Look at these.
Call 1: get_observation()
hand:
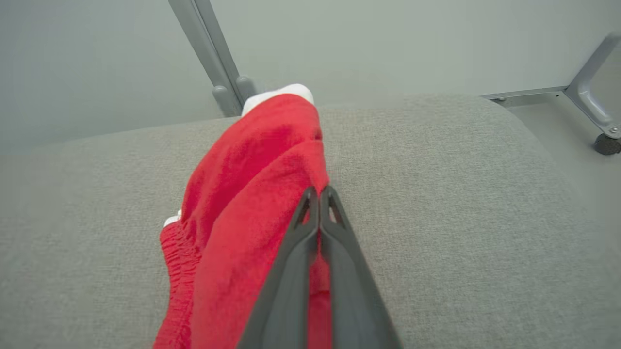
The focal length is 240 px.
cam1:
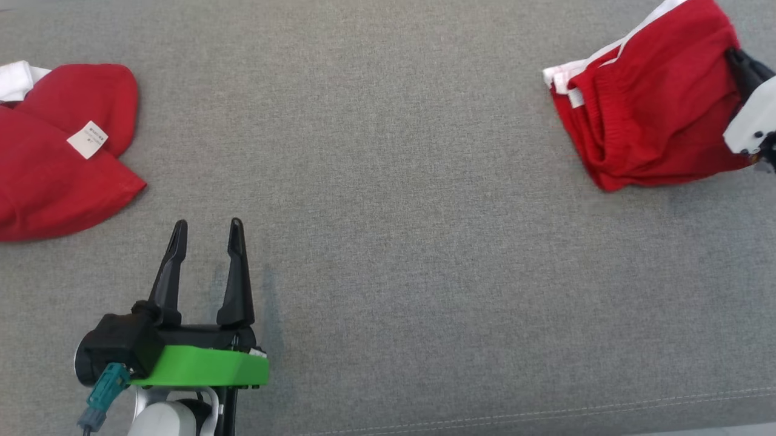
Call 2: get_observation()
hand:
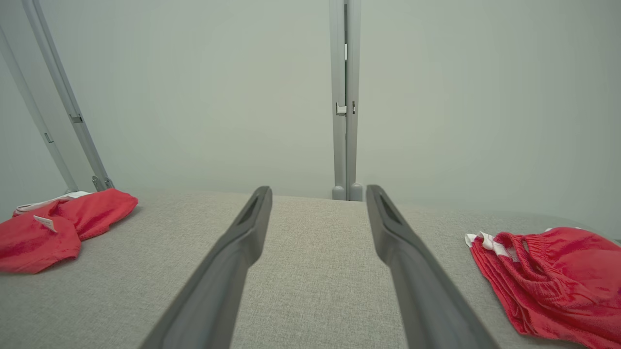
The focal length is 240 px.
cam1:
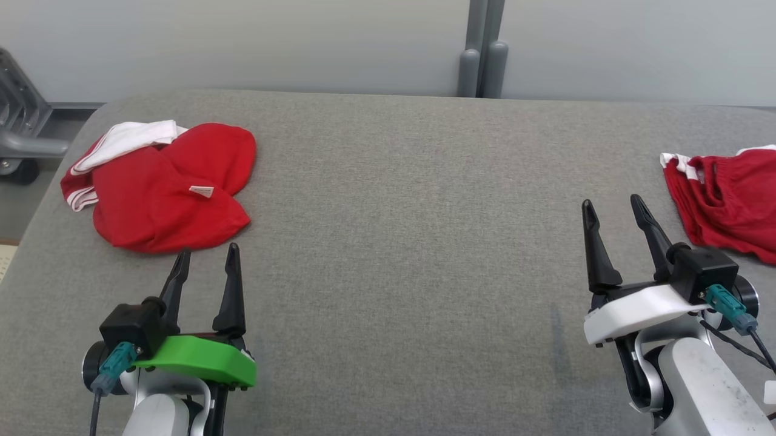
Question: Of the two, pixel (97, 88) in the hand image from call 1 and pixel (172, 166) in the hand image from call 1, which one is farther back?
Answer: Of pixel (97, 88) in the hand image from call 1 and pixel (172, 166) in the hand image from call 1, the camera is farther from pixel (97, 88) in the hand image from call 1.

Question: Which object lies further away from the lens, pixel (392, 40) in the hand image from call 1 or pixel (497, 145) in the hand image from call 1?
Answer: Between pixel (392, 40) in the hand image from call 1 and pixel (497, 145) in the hand image from call 1, the one lying at greater depth is pixel (392, 40) in the hand image from call 1.

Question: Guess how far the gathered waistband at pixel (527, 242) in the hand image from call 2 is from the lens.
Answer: The distance between the lens and the gathered waistband at pixel (527, 242) in the hand image from call 2 is 26.3cm.

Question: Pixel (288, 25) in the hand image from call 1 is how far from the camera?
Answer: Judging by eye, pixel (288, 25) in the hand image from call 1 is 48.0cm from the camera.

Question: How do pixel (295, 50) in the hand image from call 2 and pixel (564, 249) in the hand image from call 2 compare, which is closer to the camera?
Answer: Checking pixel (295, 50) in the hand image from call 2 against pixel (564, 249) in the hand image from call 2, the one with less depth is pixel (564, 249) in the hand image from call 2.

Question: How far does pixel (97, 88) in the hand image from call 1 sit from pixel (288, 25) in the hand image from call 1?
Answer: As the crow flies, pixel (288, 25) in the hand image from call 1 to pixel (97, 88) in the hand image from call 1 is 48.2cm.

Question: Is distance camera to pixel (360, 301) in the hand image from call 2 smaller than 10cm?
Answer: No

